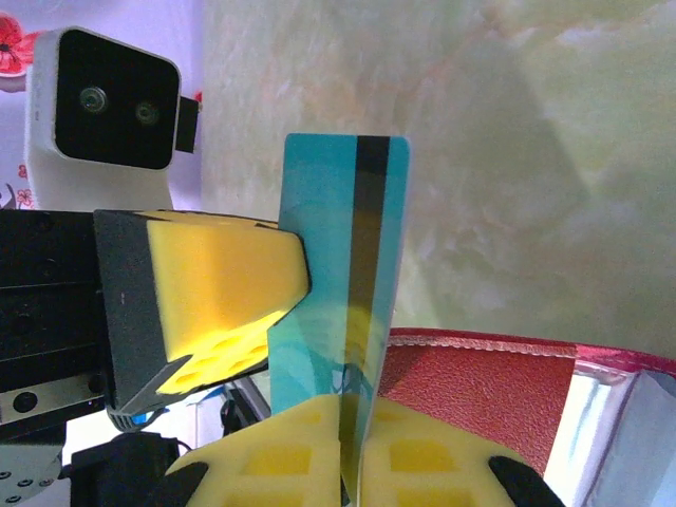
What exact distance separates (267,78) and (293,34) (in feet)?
0.179

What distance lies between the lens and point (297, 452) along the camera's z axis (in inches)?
2.68

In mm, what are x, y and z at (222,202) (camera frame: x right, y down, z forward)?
(-141, -62, 487)

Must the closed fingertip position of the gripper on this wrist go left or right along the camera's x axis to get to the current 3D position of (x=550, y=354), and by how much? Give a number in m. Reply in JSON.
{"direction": "right", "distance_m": 0.055}

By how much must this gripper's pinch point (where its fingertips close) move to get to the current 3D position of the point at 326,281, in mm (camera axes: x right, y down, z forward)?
(-5, -30, 1)

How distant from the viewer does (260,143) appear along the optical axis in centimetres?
36.4

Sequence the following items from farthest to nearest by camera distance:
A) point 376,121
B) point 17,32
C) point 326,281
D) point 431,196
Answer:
point 17,32
point 376,121
point 431,196
point 326,281

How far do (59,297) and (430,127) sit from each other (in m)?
0.151

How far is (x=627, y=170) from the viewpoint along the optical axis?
11.1 cm

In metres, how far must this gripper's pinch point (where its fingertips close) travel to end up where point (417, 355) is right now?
0.032

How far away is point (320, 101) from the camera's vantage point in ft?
0.862

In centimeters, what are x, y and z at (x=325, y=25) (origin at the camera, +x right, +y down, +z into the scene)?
(-0.9, -14.2, 25.3)

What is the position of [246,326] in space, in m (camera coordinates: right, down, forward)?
(-0.022, 0.017, 0.097)

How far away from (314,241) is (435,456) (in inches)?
2.04

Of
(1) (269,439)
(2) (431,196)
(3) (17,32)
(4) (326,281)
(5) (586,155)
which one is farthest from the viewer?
(3) (17,32)

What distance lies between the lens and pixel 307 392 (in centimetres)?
10.2

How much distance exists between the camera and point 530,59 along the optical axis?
0.441ft

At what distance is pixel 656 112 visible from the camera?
0.104 metres

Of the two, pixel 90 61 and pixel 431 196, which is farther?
pixel 431 196

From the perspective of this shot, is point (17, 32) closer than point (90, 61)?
No

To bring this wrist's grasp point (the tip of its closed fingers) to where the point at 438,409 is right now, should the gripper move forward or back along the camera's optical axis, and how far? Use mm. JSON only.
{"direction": "forward", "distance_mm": 24}

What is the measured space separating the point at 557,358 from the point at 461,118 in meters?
0.097

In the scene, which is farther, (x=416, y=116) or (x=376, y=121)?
(x=376, y=121)

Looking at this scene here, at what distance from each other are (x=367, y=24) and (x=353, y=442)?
0.208m

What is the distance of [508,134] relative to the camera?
0.143 m

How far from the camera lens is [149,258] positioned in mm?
99

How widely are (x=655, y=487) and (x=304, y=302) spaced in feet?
0.320
